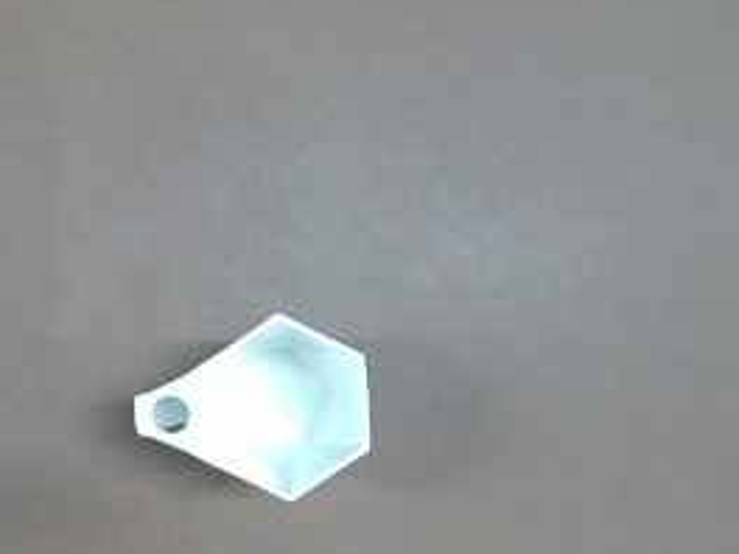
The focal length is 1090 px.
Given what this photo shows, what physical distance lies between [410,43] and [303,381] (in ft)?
0.625

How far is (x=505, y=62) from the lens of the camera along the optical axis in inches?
24.29

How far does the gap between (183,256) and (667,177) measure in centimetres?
26.9

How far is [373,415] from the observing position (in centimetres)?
59.8

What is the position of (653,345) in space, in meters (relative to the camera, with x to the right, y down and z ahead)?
(0.156, 0.040, 0.623)

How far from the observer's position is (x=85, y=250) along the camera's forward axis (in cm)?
57.9

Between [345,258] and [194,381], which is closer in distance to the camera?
[194,381]

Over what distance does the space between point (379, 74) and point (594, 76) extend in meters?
0.118

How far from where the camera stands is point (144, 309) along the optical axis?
0.582 m

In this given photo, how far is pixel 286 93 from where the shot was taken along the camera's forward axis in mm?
598

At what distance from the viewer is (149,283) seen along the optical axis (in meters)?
0.583

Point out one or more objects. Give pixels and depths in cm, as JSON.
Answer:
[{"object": "cup", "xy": [289, 409], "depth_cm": 57.6}]

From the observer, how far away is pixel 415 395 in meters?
0.602

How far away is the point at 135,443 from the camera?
578 mm

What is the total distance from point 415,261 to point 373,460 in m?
0.111

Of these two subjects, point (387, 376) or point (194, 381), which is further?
point (387, 376)

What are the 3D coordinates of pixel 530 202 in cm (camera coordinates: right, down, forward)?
(8.6, -3.8, 61.6)
